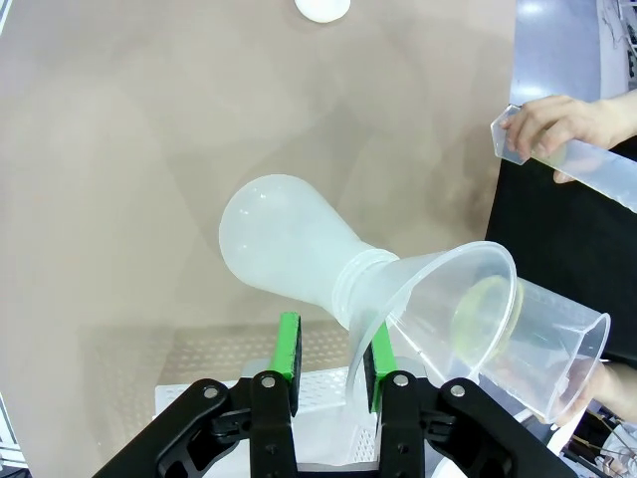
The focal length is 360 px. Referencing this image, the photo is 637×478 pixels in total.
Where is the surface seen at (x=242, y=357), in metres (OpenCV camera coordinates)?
(-0.079, 0.114, 0.346)

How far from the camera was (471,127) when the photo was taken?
415 mm

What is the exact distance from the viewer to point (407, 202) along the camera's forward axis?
39.4cm

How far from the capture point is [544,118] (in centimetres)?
27.6

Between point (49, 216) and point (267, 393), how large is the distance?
0.837ft

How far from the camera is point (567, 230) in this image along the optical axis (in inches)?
14.85

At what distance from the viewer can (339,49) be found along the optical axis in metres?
0.314

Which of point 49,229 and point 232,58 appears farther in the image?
point 232,58

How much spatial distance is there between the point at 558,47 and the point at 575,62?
0.309 metres

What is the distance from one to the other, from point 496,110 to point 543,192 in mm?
130

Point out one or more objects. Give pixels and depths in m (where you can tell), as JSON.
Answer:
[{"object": "measuring cylinder", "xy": [600, 172], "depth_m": 0.235}, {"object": "wider clear vessel", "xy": [558, 348]}, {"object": "frosted conical flask", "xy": [284, 244]}, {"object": "clear funnel", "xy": [438, 308]}]

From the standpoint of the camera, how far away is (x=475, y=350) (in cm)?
16.2

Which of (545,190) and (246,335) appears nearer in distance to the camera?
(246,335)

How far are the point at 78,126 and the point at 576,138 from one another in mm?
432

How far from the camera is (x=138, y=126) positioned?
25.4 cm

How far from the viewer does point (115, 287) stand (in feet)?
0.897

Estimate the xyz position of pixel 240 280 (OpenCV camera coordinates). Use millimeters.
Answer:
(-74, 34, 326)

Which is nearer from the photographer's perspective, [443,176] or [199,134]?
[199,134]
